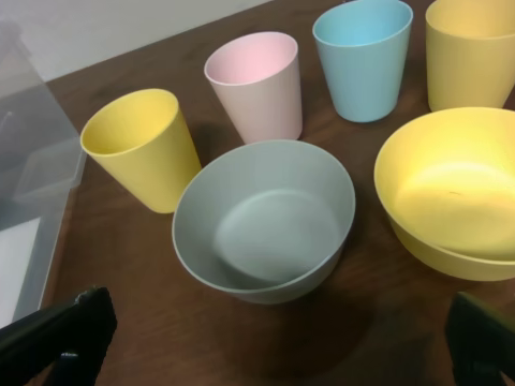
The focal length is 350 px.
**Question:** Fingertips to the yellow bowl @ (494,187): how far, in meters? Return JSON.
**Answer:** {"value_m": 0.217}

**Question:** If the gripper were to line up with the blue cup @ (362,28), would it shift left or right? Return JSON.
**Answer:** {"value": "right"}

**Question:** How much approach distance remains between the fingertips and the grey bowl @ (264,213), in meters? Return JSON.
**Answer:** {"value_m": 0.171}

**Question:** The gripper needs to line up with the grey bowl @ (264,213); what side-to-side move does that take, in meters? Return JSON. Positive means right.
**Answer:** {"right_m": -0.009}

